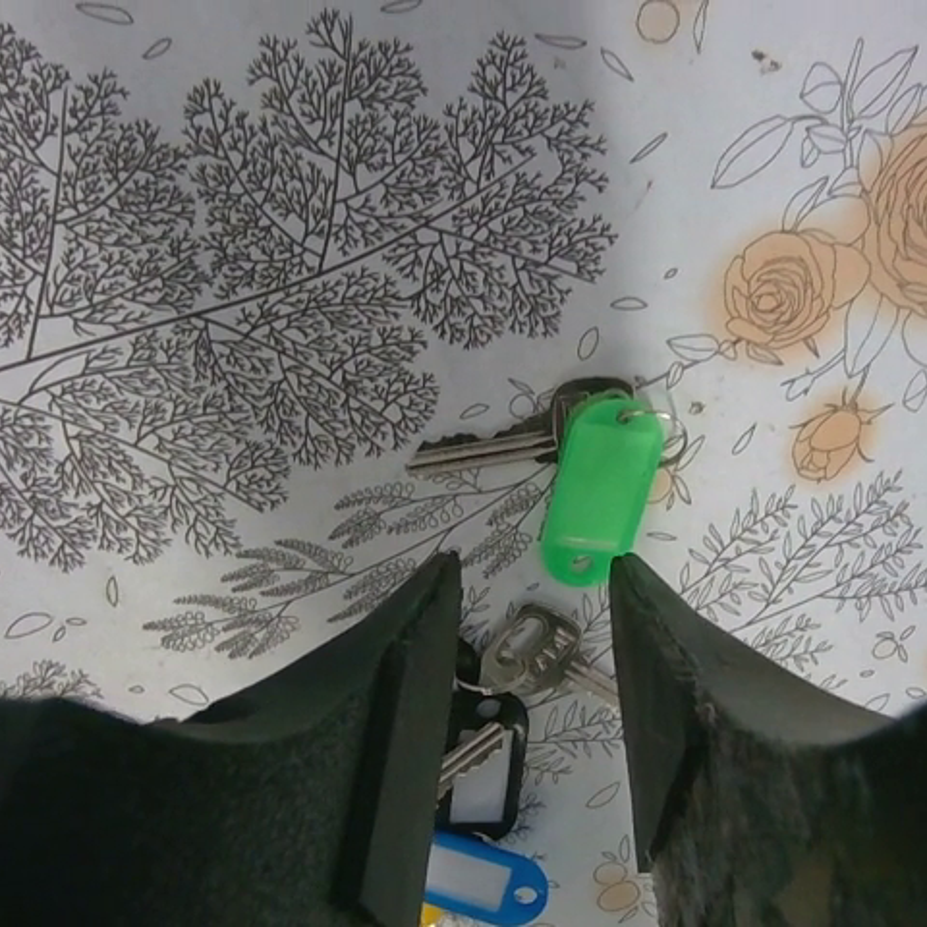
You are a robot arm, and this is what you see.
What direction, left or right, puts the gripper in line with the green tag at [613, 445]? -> Right.
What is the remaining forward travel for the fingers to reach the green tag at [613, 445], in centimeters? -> Approx. 3.2 cm.
